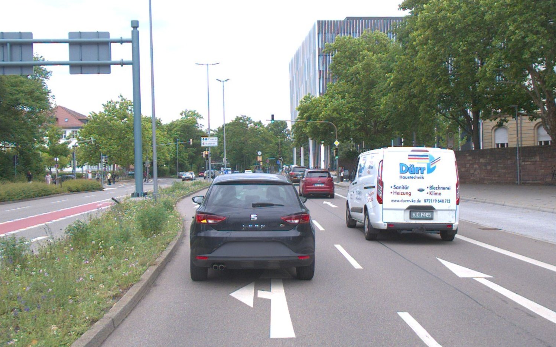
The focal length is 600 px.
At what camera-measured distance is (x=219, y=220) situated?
7.33 meters

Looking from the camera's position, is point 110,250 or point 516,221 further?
point 516,221

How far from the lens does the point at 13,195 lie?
119 ft

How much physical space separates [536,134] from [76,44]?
4814 cm

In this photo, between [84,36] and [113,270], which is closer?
[113,270]

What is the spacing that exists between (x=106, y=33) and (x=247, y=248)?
21.3 m

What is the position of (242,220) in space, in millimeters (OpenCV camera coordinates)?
(-431, 541, 7288)

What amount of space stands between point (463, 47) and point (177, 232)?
68.0 ft

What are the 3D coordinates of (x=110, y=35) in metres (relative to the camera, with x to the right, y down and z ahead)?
(-7.37, -5.78, 26.30)

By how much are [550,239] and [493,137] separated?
172ft

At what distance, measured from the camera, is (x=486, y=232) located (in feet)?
49.9

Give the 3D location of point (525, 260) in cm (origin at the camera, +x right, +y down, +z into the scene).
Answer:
(426, 143, 1035)

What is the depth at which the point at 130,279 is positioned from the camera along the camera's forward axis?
7341 mm

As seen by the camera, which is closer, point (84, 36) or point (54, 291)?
point (54, 291)

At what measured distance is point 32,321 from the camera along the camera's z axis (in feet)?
17.8

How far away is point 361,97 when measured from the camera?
63236 millimetres

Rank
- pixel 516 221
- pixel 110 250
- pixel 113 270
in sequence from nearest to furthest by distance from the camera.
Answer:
pixel 113 270
pixel 110 250
pixel 516 221

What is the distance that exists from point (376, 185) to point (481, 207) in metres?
12.1

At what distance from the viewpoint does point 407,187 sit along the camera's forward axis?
39.5ft

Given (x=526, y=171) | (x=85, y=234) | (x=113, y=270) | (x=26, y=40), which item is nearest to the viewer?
(x=113, y=270)

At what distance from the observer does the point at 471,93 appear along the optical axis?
35127 millimetres

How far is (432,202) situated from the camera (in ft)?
39.5

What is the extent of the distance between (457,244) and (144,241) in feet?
20.9
